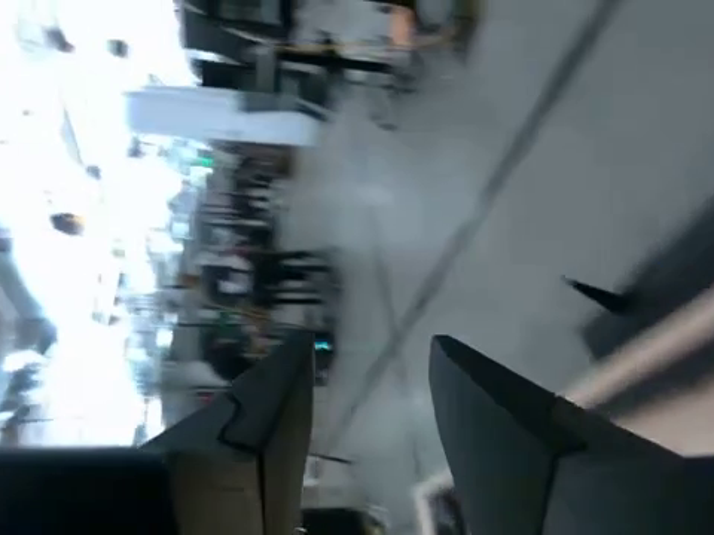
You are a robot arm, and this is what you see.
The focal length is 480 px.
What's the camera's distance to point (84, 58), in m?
3.859

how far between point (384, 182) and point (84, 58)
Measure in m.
2.695

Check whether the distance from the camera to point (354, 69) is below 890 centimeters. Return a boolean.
True

